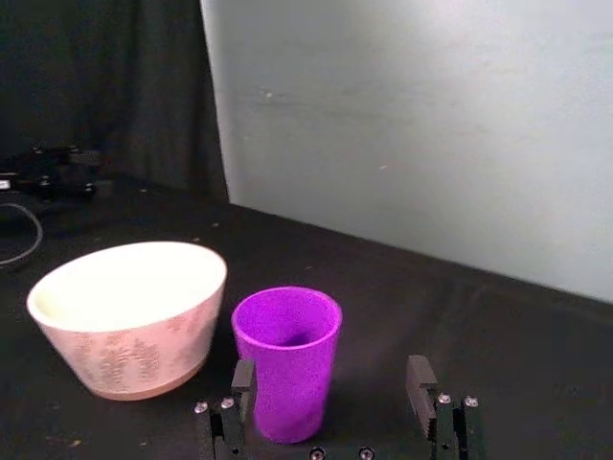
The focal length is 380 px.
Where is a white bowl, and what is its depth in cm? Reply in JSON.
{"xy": [128, 311], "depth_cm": 33.4}
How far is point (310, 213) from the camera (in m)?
0.975
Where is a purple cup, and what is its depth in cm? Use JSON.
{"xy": [285, 326], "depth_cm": 26.4}
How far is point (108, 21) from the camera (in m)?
0.837
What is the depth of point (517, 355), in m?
0.325
